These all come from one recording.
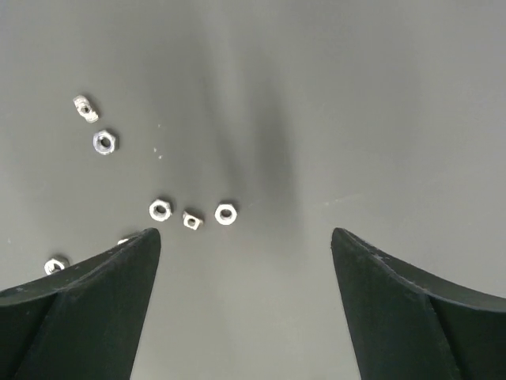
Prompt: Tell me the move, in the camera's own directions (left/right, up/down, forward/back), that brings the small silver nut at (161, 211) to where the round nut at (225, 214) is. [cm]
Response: 4.2 to the right, 0.2 down and 0.1 forward

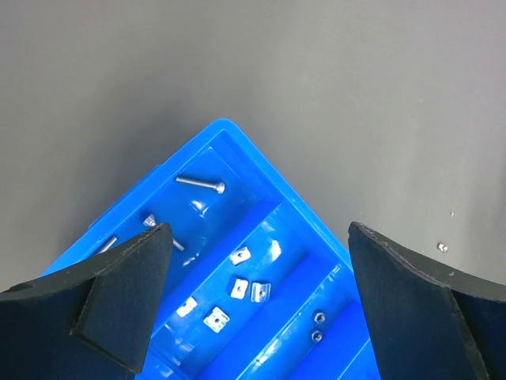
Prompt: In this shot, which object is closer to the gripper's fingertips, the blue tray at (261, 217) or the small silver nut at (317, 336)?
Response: blue tray

